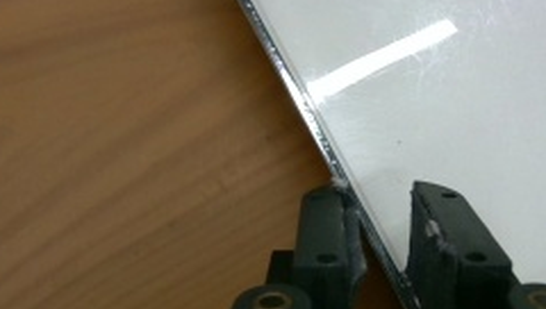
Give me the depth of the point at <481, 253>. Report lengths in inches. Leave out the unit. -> 2.8
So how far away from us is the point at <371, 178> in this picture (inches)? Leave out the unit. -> 4.5
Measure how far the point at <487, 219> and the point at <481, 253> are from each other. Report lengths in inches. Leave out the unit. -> 2.1
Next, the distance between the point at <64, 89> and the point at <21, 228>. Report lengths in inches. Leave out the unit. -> 1.3
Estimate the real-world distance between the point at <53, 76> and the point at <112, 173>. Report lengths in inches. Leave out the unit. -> 1.1
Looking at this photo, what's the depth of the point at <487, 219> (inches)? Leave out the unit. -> 4.7
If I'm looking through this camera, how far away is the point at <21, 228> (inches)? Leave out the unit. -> 4.6
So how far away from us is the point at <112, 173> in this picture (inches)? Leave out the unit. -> 4.8
